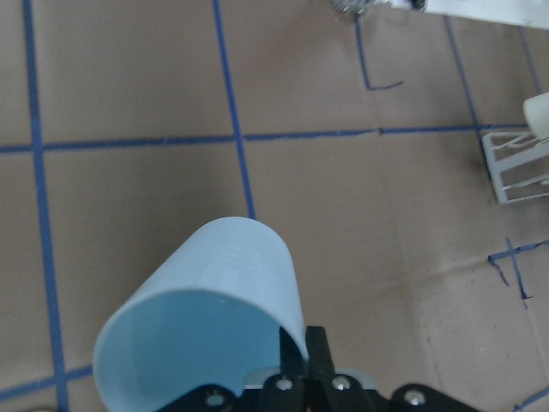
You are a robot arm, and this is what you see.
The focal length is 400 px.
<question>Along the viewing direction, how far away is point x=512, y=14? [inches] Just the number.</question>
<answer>40.9</answer>
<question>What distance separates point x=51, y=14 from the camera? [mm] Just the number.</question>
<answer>484</answer>
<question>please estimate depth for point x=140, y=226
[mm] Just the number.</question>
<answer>470</answer>
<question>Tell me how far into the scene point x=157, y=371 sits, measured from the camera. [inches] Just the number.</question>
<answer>6.4</answer>
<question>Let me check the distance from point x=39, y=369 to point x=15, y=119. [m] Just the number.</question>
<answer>0.269</answer>
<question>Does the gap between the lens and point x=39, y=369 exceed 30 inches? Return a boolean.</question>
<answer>false</answer>
